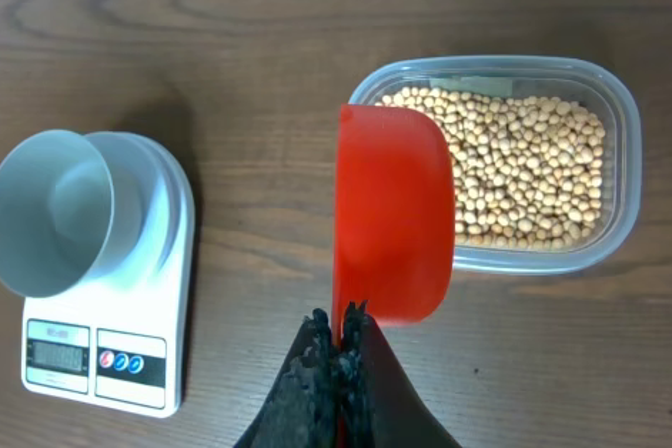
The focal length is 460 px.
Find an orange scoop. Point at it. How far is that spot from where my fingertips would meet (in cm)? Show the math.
Where the fingertips would meet: at (324, 358), depth ≈ 9.5 cm
Orange scoop: at (394, 174), depth ≈ 11.1 cm
Ahead = object depth - fingertip depth = 11.1 - 9.5 = 1.6 cm
Right of the fingertips ≈ 1.7 cm
Down from the fingertips ≈ -3.8 cm
Distance = sqrt(ahead^2 + right^2 + down^2) = sqrt(1.6^2 + 1.7^2 + (-3.8)^2) = 4.5 cm
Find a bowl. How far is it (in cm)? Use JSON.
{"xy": [495, 76], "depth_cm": 26.8}
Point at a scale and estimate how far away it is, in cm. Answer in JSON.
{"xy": [103, 331], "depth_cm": 36.9}
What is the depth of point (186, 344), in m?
0.370
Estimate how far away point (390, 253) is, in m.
0.108
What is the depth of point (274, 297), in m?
0.355
